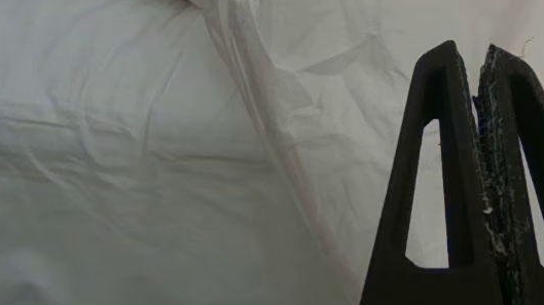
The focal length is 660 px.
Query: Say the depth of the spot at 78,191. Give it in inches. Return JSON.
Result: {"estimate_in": 19.7}
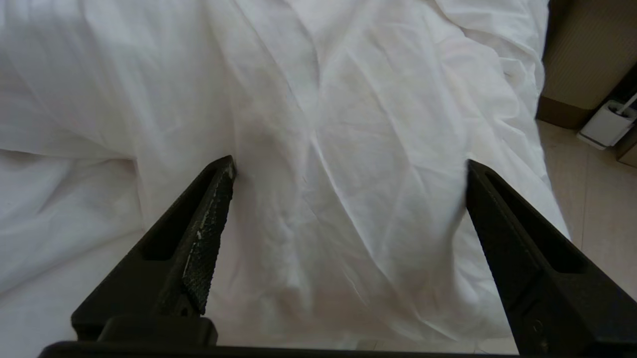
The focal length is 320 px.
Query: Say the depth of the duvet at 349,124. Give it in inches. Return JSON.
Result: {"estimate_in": 4.1}
